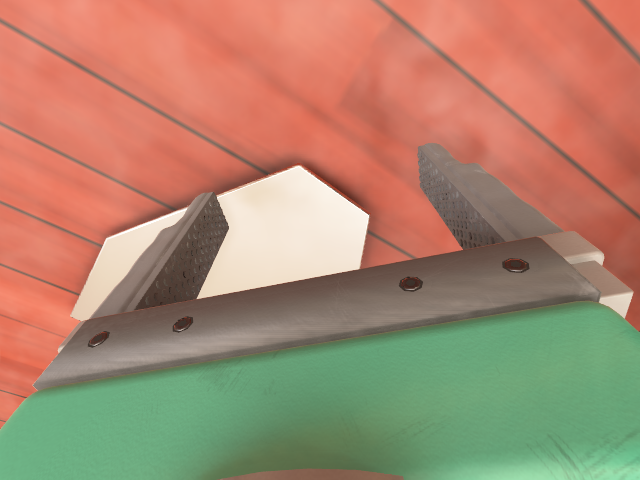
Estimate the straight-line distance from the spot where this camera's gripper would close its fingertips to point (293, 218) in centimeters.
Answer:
5.1

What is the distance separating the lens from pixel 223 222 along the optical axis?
0.611 ft

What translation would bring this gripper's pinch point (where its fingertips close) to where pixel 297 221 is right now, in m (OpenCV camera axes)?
(-0.014, 0.015, 0.048)

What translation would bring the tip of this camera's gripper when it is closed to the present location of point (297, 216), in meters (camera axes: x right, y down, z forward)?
(-0.014, 0.012, 0.046)

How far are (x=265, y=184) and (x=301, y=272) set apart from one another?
0.247ft

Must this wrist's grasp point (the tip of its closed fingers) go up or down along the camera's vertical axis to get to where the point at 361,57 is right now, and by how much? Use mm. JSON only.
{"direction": "up", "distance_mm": 79}

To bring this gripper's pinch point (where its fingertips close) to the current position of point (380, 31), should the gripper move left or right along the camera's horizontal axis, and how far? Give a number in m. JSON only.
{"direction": "right", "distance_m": 0.035}

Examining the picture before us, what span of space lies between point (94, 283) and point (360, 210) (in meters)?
0.216

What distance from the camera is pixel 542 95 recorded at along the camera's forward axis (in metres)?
0.206

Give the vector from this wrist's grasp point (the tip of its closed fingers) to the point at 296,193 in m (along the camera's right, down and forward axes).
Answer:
(-0.014, -0.003, 0.036)

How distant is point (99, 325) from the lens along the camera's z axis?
0.081 m

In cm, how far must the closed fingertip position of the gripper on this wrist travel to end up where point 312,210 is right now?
4.4

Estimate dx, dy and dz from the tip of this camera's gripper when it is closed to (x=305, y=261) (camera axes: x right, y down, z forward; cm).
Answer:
(-0.9, 4.4, 6.6)

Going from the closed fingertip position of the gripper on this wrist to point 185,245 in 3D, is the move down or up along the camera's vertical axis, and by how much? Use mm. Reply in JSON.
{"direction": "down", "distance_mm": 30}

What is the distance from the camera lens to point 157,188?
0.235 meters

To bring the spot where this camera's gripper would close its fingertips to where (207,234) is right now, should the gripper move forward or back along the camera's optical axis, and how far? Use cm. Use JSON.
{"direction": "back", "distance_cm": 1.9}

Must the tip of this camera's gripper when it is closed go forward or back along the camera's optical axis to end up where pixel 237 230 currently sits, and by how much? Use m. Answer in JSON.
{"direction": "forward", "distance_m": 0.052}

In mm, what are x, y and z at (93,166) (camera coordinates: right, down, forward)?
(-154, -50, 227)

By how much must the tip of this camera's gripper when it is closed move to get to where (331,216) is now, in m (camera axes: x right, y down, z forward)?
(0.009, 0.012, 0.045)

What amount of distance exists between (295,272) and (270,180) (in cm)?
7.6
